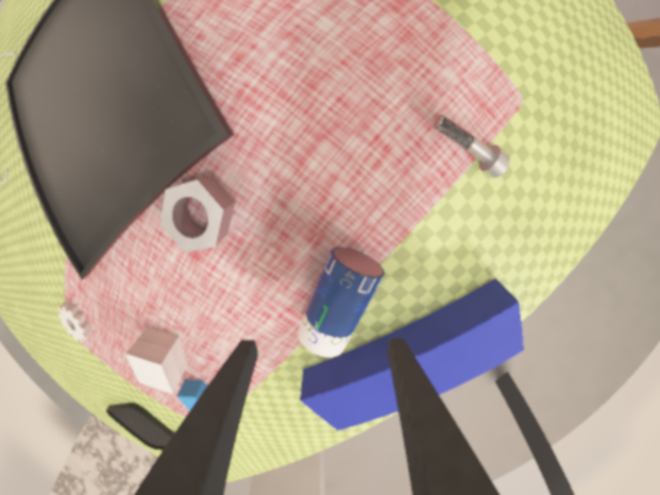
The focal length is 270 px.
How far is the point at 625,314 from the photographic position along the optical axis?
3.607ft

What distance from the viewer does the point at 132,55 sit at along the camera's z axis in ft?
0.358

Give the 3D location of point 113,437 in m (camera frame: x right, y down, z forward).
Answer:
(-1.009, 0.845, 0.704)

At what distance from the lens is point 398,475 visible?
1776 mm

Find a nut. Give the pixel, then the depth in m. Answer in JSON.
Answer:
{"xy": [184, 222], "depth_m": 0.147}

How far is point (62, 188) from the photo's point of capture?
0.141 metres

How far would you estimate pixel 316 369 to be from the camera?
0.640ft

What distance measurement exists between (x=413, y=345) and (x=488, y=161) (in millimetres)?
126

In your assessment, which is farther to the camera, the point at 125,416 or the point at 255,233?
the point at 125,416

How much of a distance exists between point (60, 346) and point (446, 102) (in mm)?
515

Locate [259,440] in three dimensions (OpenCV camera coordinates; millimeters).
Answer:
(-90, 237, 261)

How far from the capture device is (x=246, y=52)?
0.389 feet

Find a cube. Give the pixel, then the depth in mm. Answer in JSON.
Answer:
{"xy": [190, 391], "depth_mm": 200}

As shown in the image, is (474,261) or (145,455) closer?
(474,261)

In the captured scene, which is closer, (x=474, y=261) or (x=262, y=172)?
(x=262, y=172)

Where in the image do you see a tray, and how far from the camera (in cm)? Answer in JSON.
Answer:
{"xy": [141, 424], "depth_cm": 27.1}

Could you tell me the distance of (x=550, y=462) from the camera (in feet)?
2.044

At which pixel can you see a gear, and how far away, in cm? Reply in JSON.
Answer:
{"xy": [78, 320], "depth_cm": 18.1}

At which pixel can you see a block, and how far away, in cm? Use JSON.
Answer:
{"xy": [436, 342], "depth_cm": 15.6}

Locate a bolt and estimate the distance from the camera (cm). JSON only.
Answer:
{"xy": [489, 158], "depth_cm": 12.6}

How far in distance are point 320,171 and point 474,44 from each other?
126mm

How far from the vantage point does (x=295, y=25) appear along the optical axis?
11.2cm

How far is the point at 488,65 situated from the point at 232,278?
21.6 cm
